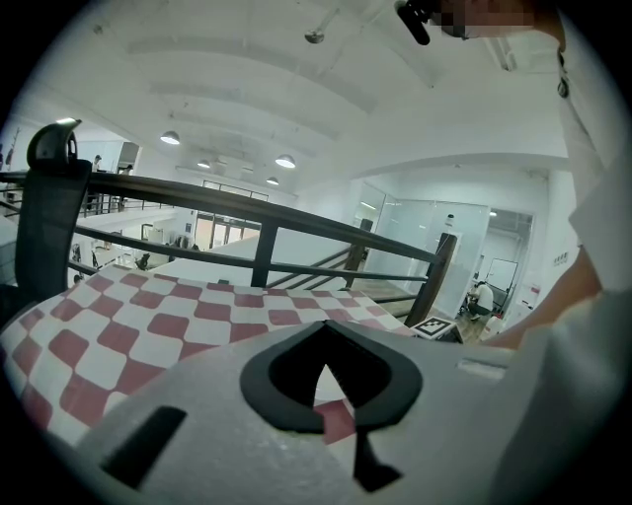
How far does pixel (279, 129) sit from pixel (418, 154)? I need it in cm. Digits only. 393.4
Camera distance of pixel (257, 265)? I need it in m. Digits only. 0.557
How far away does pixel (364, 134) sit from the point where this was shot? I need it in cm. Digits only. 262.3
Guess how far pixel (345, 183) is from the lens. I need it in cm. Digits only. 360.5
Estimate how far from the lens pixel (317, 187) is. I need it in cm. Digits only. 487.0
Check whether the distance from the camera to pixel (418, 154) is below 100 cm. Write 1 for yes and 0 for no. 0
